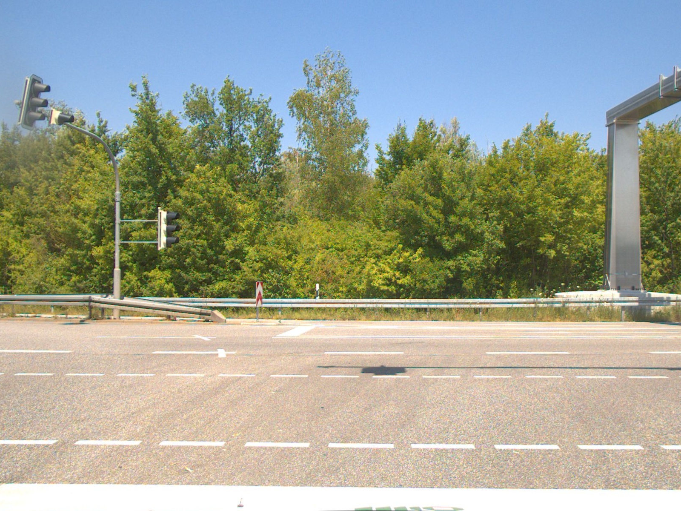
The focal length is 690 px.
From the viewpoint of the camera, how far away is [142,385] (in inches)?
340

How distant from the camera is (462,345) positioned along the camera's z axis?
13.6m

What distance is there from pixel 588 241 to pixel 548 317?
1025 centimetres

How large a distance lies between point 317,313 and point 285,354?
590 inches

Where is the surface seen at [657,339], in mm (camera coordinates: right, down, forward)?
(6919, 1750, 14690)

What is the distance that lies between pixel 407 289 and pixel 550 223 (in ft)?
22.0

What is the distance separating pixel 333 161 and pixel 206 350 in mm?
27223

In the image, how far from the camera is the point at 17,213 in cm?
4015

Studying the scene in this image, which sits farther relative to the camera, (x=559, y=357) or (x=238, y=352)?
(x=238, y=352)

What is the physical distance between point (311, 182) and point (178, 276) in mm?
11033

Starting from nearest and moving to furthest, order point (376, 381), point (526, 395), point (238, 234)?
1. point (526, 395)
2. point (376, 381)
3. point (238, 234)

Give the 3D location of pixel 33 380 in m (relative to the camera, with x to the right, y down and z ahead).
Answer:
(-3.93, 1.53, 9.03)

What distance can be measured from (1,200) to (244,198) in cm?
1738

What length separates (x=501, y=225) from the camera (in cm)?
2697

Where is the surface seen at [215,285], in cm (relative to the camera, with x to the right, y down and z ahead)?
(-545, 127, 3035)

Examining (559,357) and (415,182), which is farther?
(415,182)

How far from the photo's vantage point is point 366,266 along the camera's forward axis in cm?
2964

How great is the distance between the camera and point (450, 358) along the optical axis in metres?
11.2

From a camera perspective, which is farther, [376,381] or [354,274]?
[354,274]

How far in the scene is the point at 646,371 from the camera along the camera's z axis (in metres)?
9.48

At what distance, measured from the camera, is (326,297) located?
1128 inches

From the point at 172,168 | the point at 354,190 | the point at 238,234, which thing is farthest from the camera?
the point at 354,190

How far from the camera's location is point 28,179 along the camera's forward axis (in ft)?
133
